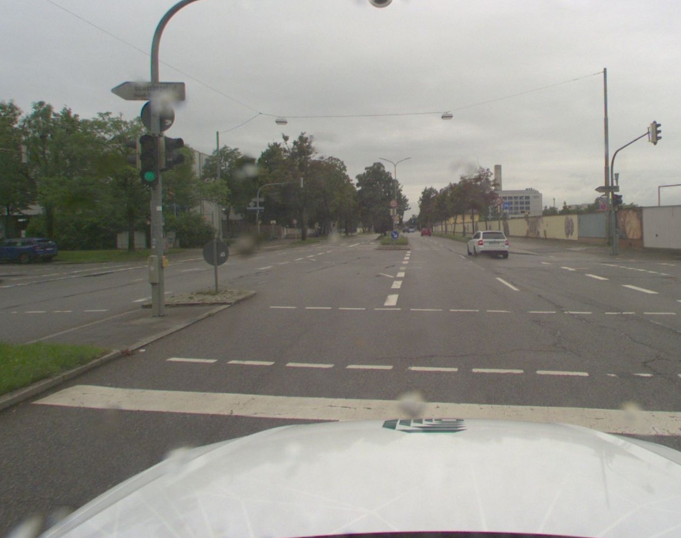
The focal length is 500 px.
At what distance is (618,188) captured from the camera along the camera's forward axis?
24.0 m

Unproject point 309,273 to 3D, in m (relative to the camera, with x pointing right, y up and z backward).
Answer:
(-0.95, -0.11, -17.86)

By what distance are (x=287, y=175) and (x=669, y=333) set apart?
193 ft

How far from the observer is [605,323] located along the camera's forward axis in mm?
7403

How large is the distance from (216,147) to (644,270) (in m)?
43.5

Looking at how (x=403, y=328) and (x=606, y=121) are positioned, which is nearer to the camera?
(x=403, y=328)

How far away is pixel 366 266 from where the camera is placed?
67.0ft

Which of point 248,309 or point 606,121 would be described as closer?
point 248,309

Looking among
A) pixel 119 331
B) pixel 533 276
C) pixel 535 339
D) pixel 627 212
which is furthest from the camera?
pixel 627 212

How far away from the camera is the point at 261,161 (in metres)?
77.7

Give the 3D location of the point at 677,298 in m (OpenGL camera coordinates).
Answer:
(7.23, -0.65, -9.77)

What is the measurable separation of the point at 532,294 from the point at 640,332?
4.21 metres

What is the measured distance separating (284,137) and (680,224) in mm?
47834

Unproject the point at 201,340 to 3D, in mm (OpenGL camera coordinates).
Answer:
(-1871, -963, -7474)

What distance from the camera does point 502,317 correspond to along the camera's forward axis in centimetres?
839

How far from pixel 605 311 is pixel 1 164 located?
38.9 metres

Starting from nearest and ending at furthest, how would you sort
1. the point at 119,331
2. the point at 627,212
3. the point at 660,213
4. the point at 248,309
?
1. the point at 119,331
2. the point at 248,309
3. the point at 660,213
4. the point at 627,212

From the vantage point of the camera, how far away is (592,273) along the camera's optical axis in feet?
51.4

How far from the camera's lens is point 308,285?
45.6 ft

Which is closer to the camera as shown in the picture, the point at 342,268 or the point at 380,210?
the point at 342,268

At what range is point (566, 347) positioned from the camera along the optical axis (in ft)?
20.0

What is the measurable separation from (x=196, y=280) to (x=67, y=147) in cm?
2736

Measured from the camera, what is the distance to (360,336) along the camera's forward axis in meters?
7.19
